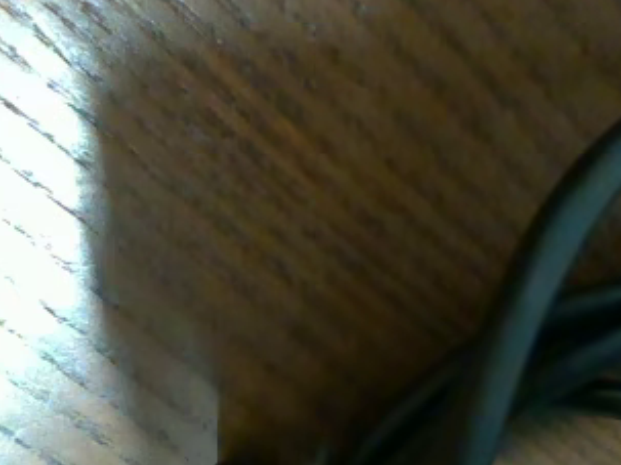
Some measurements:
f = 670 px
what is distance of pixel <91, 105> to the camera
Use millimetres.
about 71 mm
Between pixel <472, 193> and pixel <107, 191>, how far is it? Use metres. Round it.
about 0.04 m
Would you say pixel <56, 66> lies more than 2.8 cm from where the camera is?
yes
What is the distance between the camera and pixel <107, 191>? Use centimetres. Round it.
about 8 cm
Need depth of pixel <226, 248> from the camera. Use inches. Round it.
about 3 in
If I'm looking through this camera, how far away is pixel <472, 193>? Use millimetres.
about 77 mm
